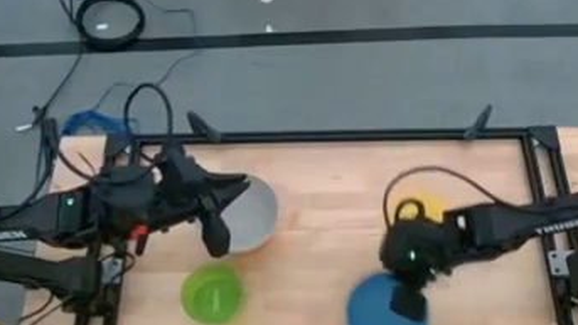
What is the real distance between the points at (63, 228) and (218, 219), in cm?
19.6
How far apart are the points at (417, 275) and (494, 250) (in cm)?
17.2
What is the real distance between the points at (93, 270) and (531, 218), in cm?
71.1
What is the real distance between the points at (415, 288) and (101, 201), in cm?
49.2
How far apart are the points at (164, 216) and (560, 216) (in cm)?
53.1
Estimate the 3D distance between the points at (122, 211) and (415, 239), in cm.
39.3
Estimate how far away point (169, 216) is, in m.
0.744
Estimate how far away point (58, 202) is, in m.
0.705
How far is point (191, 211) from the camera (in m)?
0.759
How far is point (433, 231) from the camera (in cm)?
76.7
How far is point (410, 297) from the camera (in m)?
0.859
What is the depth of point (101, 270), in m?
0.944
